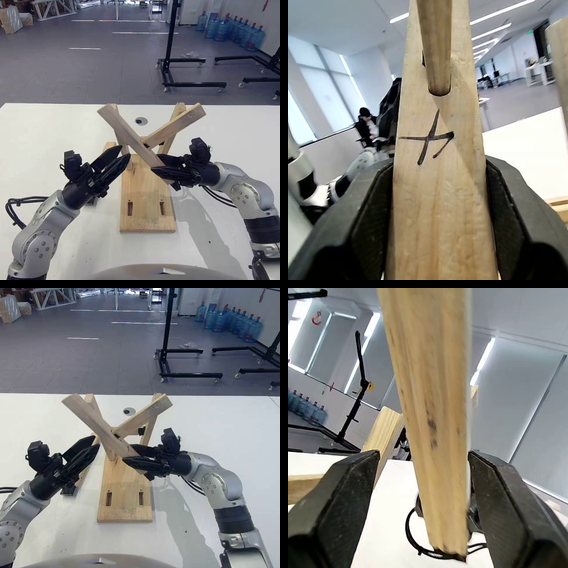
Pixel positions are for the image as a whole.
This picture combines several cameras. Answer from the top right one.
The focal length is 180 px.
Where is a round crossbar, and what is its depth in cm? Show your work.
Position in the image: (435, 41)
Opposite edges: (422, 47), (451, 47)
Size in pixels = 451 - 422 = 29 px
Real size ≈ 1.1 cm
Depth = focal length · real size / size in pixels = 180 · 1.1 / 29 = 6.8 cm
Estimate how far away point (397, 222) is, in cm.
7.7
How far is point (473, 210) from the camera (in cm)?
7.5
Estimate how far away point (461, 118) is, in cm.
8.7
